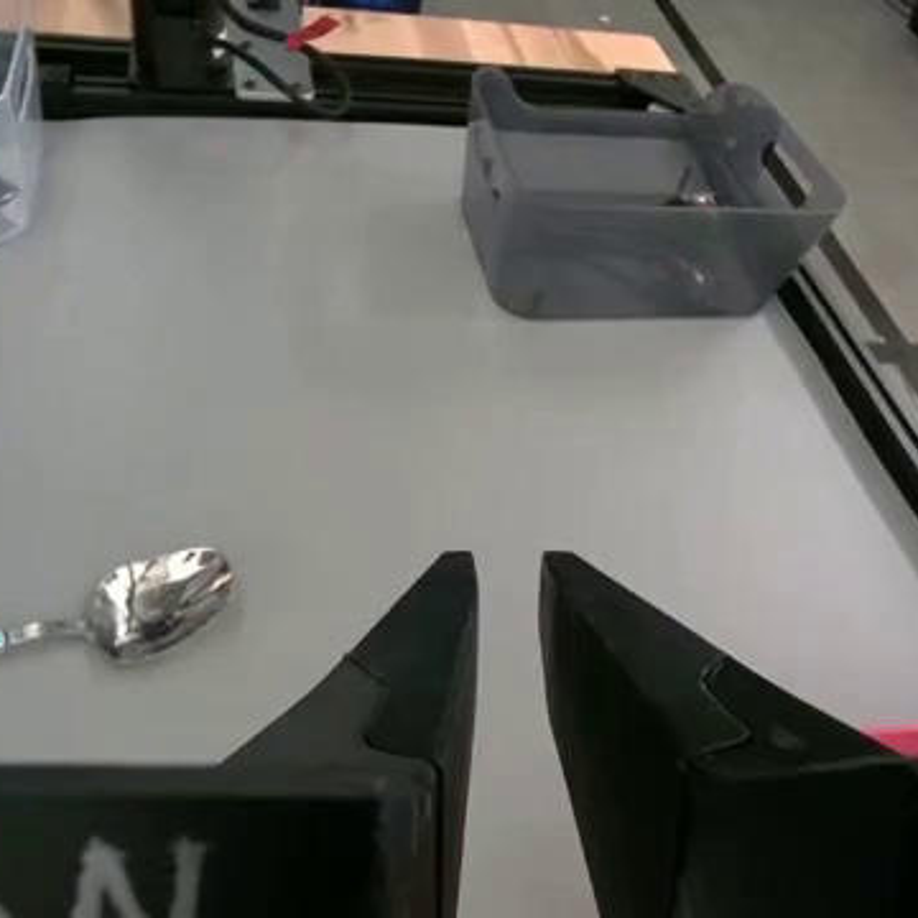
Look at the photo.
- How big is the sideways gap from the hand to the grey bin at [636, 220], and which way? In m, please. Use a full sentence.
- The lateral shift required before the jaws line up with the grey bin at [636, 220] is 0.087 m to the right.
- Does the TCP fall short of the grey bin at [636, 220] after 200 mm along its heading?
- yep
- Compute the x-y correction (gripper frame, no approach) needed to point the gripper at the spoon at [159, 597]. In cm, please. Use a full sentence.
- In the end effector's frame, pointing the fingers straight at the spoon at [159, 597] calls for a shift of 11.8 cm to the left and 10.5 cm down.
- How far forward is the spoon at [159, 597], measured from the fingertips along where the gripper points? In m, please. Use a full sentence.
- The approach depth from the fingertips to the spoon at [159, 597] is about 0.174 m.
